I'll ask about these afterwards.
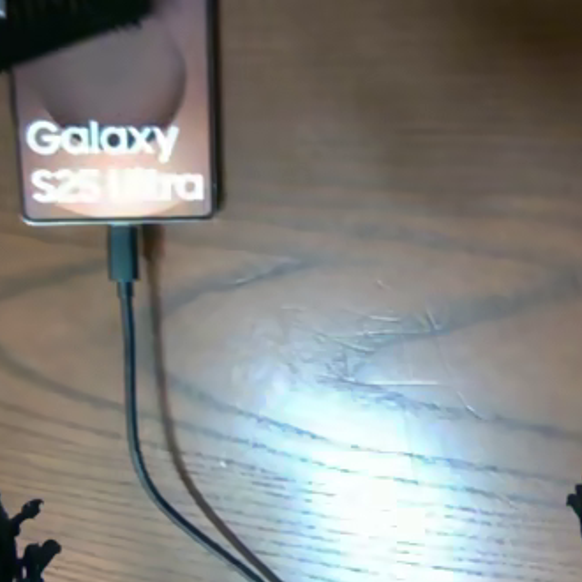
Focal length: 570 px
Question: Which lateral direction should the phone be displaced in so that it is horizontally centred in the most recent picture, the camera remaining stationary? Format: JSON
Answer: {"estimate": "right"}

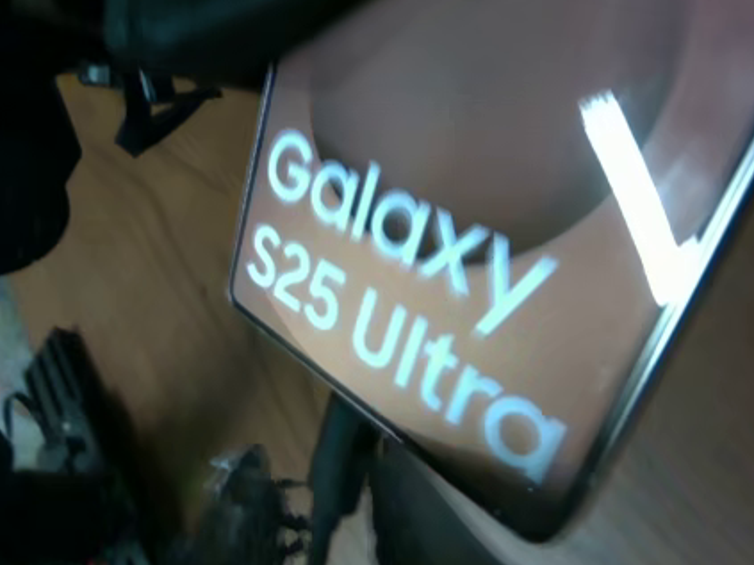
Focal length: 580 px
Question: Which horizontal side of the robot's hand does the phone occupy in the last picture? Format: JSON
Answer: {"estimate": "right"}

